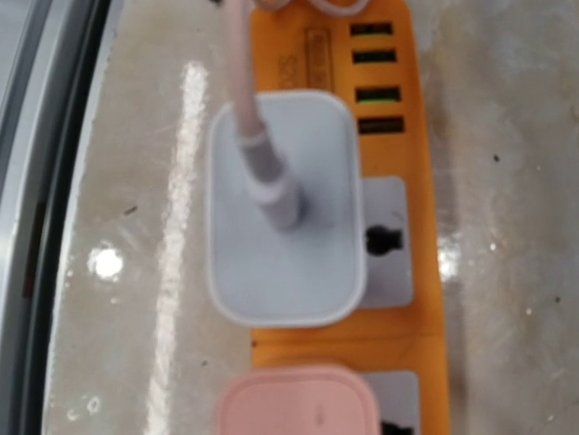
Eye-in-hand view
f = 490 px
Give an estimate of the distance between the surface at (373, 152) and the surface at (139, 365). Use cm. A rough figure will do. Digits only.
Answer:
10
How far would I have to move to get from the surface at (379, 166) to the surface at (16, 146) in a straight line? Use cm. A rough figure will do. Digits only.
Answer:
14
Going by depth from the camera, is the surface at (139, 365) the nearer one relative to the surface at (379, 166)? Yes or no?
Answer:
No
From this vantage point, how far off is the surface at (11, 278)? Use cm. A rough figure will do. Digits only.
Answer:
16
Tell me if the surface at (381, 51) is farther away than the surface at (16, 146). Yes or no?
Answer:
No
Which lies at the greater depth: the surface at (146, 24) or the surface at (373, 152)?
Answer:
surface at (146, 24)
How far do you reckon the surface at (146, 24) is from the surface at (381, 51)? Use cm. A rough figure will do. Digits only.
Answer:
10
